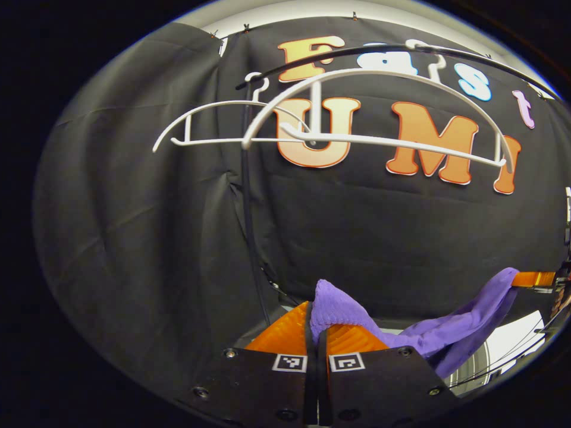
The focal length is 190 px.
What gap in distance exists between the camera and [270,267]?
111.5cm

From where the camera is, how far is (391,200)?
0.642 meters

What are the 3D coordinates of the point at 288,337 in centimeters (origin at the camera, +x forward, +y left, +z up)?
(8.5, 0.1, -7.8)

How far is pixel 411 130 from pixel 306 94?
409 mm

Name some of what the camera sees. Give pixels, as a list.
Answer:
- white hangers (351, 107)
- purple garment (441, 332)

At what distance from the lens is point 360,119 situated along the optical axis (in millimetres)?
548

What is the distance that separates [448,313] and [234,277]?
1.387 meters

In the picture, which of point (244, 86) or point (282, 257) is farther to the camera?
point (282, 257)

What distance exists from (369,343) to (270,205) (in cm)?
85.6

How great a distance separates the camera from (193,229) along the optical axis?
681 mm

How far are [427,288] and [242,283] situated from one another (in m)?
1.009

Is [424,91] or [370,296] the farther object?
[370,296]

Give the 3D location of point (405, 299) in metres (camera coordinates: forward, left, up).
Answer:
(0.830, -0.674, -0.568)

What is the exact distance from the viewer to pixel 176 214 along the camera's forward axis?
23.58 inches

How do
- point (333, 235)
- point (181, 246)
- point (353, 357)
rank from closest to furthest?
point (353, 357) → point (181, 246) → point (333, 235)

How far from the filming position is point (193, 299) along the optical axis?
65.0cm

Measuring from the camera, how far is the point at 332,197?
0.751 meters

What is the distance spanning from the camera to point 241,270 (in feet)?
3.086
